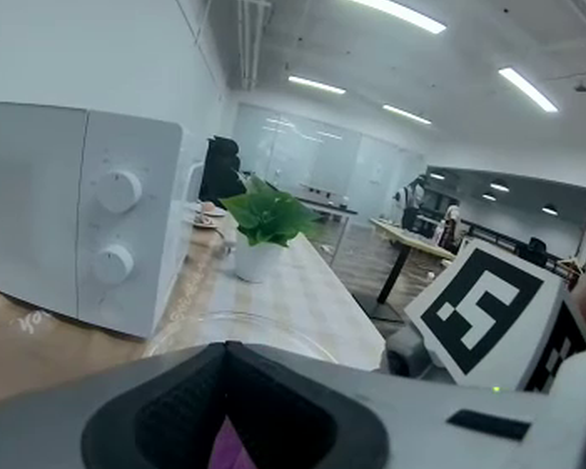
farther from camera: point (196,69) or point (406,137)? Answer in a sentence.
Point (406,137) is more distant.
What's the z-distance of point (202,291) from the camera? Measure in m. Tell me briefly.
Maybe 0.42 m.
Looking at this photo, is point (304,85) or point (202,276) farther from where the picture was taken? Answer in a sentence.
Point (304,85) is deeper.
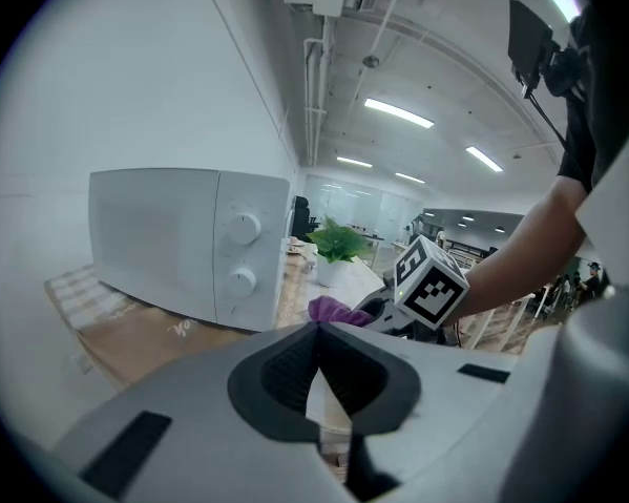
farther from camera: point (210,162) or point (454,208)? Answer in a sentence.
Point (454,208) is more distant.
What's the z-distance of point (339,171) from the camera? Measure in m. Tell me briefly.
Maybe 5.16 m.
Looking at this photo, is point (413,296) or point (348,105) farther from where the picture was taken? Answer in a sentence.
Point (348,105) is deeper.
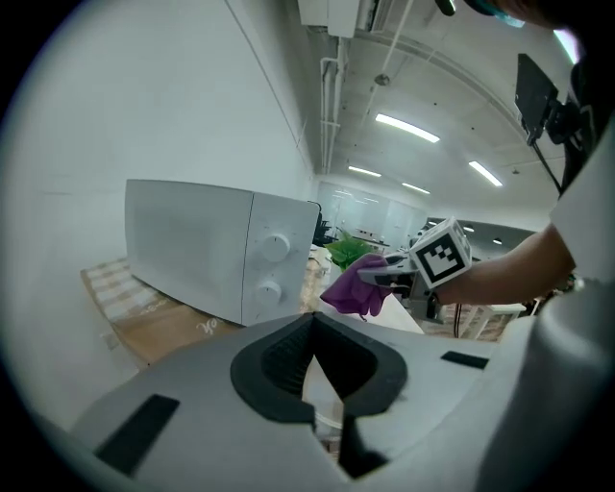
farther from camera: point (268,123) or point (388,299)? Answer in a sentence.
Point (268,123) is more distant.
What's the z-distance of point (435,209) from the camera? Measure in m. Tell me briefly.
Maybe 4.66 m.
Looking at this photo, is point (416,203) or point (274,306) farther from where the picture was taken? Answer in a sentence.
Point (416,203) is deeper.
